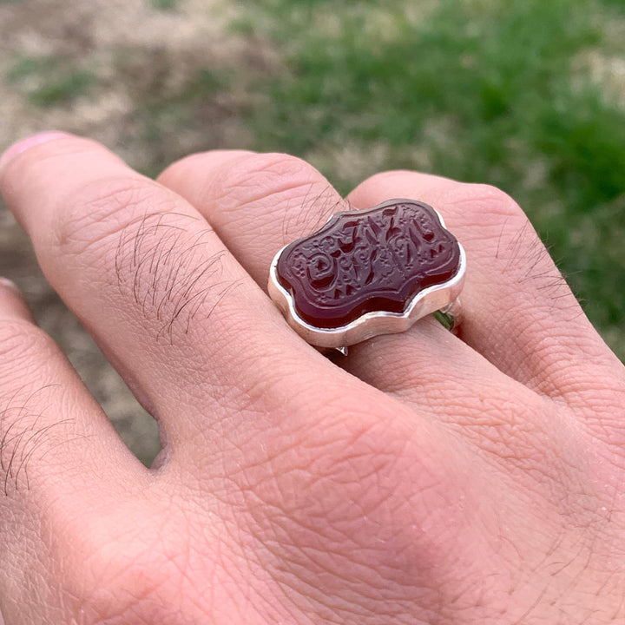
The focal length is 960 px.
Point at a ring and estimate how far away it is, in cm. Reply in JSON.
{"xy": [369, 273], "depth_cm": 11.9}
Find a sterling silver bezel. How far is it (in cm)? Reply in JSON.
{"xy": [373, 317], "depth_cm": 11.9}
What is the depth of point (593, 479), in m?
0.118
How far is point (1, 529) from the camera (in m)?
0.116
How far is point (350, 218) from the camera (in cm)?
12.3
